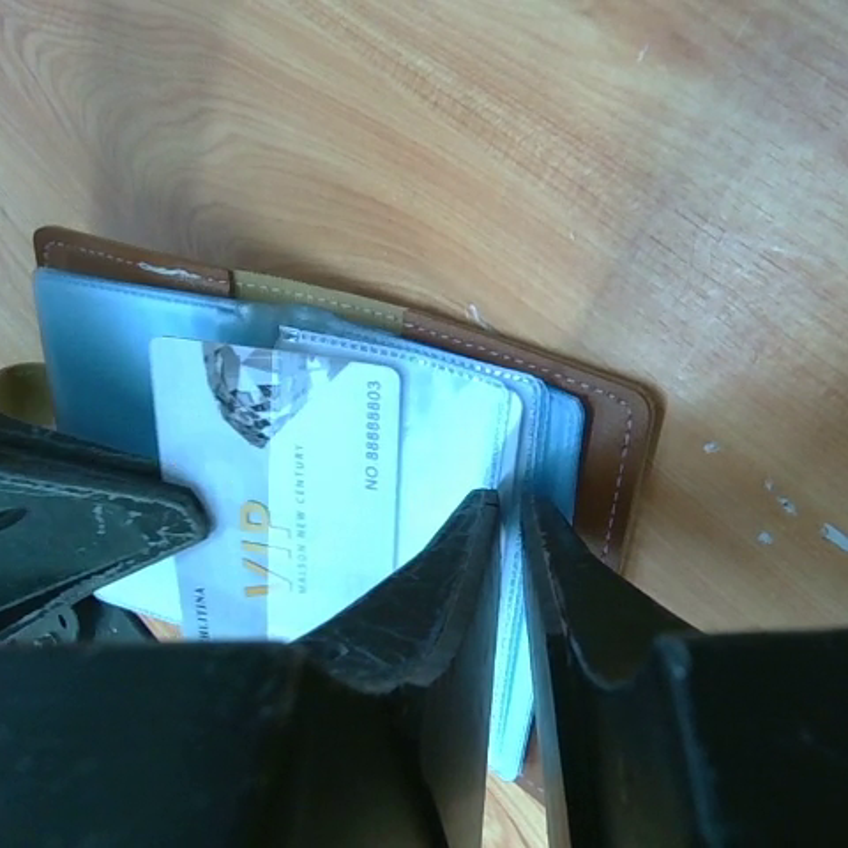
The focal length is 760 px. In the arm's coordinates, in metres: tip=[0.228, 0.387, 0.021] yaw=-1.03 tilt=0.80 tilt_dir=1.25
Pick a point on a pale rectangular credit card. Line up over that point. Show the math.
Pale rectangular credit card: pixel (311, 477)
Spot straight below the gripper: (524, 493)
Error right in the picture ≈ -0.044 m
Error up in the picture ≈ 0.000 m
Picture right, in the arm's axes = (cos(yaw), sin(yaw)) = (cos(-1.03), sin(-1.03)) = (0.515, -0.857)
Picture up, in the arm's axes = (-sin(yaw), cos(yaw)) = (0.857, 0.515)
Move = error right * picture right + error up * picture up = -0.044 * (0.515, -0.857) + 0.000 * (0.857, 0.515) = (-0.023, 0.038) m
Goal = tip + move = (0.228, 0.387) + (-0.023, 0.038) = (0.205, 0.425) m
Distance to move = sqrt((-0.023)^2 + 0.038^2) = 0.044 m
Lined up already (within 0.02 m)? 0.044 >= 0.02, so no
